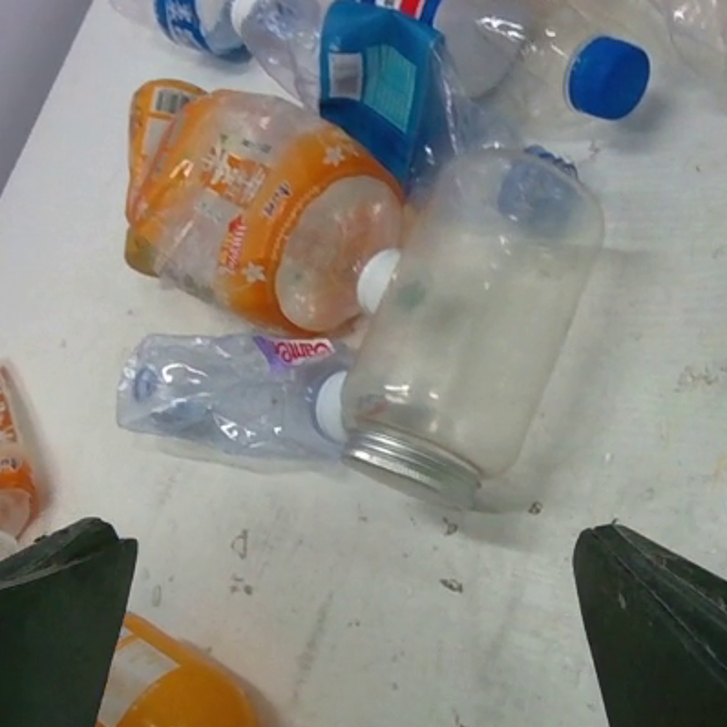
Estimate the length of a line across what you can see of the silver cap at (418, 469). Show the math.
True span ≈ 5.0 cm
Edge pixels: (347, 439), (473, 492)
Span in pixels = √((473 − 347)² + (492 − 439)²) = 137 px
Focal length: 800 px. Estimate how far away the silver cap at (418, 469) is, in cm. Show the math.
Distance from the camera = focal length × true span / span in pixels = 800 × 5.0 / 137 = 29.2 cm
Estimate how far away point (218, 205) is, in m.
0.391
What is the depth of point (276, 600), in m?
0.363
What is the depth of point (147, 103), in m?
0.490
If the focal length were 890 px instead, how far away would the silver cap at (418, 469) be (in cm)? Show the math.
Distance from the camera = focal length × true span / span in pixels = 890 × 5.0 / 137 = 32.5 cm
